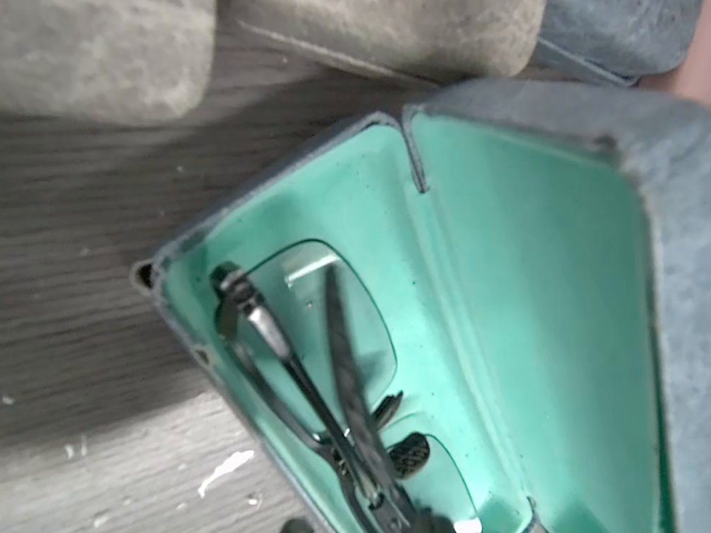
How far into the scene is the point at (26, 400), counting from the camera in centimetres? The depth at the point at (26, 400) is 9.8 cm.
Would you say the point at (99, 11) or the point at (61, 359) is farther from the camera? In terms of distance to the camera, between the point at (99, 11) and the point at (61, 359) the larger belongs to the point at (61, 359).
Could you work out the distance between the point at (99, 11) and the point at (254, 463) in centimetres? The 3D distance between the point at (99, 11) and the point at (254, 463) comes to 10.6 cm.
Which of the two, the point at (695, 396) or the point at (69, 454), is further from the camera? Between the point at (695, 396) and the point at (69, 454), the more distant from the lens is the point at (69, 454).
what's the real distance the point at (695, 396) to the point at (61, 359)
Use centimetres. The point at (61, 359) lies at a distance from the point at (695, 396) of about 11.5 cm.
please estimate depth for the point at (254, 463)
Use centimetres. The depth at the point at (254, 463) is 13.0 cm.
